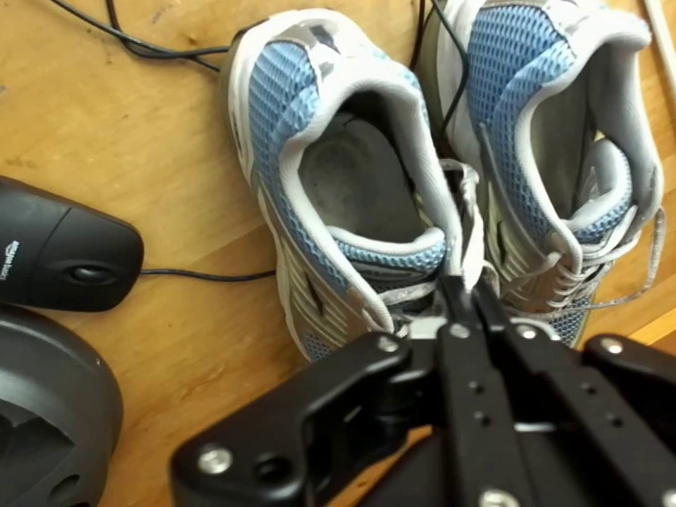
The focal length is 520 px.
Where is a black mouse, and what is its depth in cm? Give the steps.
Pixel: (17, 239)
Edge pixels: (6, 303), (36, 188)
Size in the image = sqrt((36 - 6)**2 + (303 - 188)**2) = 119 px
Real size ~ 6.0 cm
Distance = focal length * real size / size in the image = 520 * 6.0 / 119 = 26.2 cm
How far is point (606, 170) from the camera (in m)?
0.253
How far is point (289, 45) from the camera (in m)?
0.202
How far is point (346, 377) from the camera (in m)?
0.107
